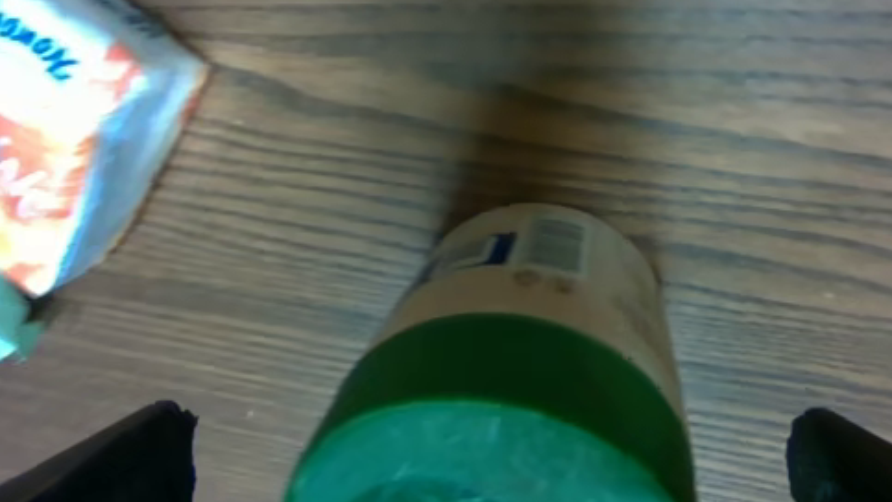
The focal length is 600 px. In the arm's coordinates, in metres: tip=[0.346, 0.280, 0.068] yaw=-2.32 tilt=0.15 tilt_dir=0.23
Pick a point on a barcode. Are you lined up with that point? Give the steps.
Barcode: at (553, 250)
Spot straight below the gripper: (503, 436)
Gap right in the image ~ 0.005 m
Gap up in the image ~ 0.015 m
Image right, in the arm's axes = (cos(yaw), sin(yaw)) = (cos(-2.32), sin(-2.32)) = (-0.681, -0.732)
Image up, in the arm's axes = (-sin(yaw), cos(yaw)) = (0.732, -0.681)
Move = gap right * image right + gap up * image up = 0.005 * (-0.681, -0.732) + 0.015 * (0.732, -0.681) = (0.008, -0.014) m
New position = tip + move = (0.346, 0.280) + (0.008, -0.014) = (0.354, 0.266) m
Length of the move = sqrt(0.008**2 + (-0.014)**2) = 0.016 m
Lined up (within 0.02 m)? 0.016 < 0.02, so yes
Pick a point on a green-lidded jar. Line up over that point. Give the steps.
Green-lidded jar: at (499, 443)
Spot straight below the gripper: (503, 436)
Gap right in the image ~ 0.002 m
Gap up in the image ~ 0.010 m
Image right, in the arm's axes = (cos(yaw), sin(yaw)) = (cos(-2.32), sin(-2.32)) = (-0.681, -0.732)
Image up, in the arm's axes = (-sin(yaw), cos(yaw)) = (0.732, -0.681)
Move = gap right * image right + gap up * image up = 0.002 * (-0.681, -0.732) + 0.010 * (0.732, -0.681) = (0.006, -0.008) m
New position = tip + move = (0.346, 0.280) + (0.006, -0.008) = (0.352, 0.272) m
Length of the move = sqrt(0.006**2 + (-0.008)**2) = 0.010 m
Lined up before moving (within 0.02 m)? 0.010 < 0.02, so yes
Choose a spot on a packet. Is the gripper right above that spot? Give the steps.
Packet: at (60, 80)
Spot straight below the gripper: (503, 436)
Gap right in the image ~ -0.104 m
Gap up in the image ~ 0.049 m
Image right, in the arm's axes = (cos(yaw), sin(yaw)) = (cos(-2.32), sin(-2.32)) = (-0.681, -0.732)
Image up, in the arm's axes = (-sin(yaw), cos(yaw)) = (0.732, -0.681)
Move = gap right * image right + gap up * image up = -0.104 * (-0.681, -0.732) + 0.049 * (0.732, -0.681) = (0.107, 0.043) m
New position = tip + move = (0.346, 0.280) + (0.107, 0.043) = (0.453, 0.323) m
Length of the move = sqrt(0.107**2 + 0.043**2) = 0.115 m
Lined up (within 0.02 m)? 0.115 >= 0.02, so no
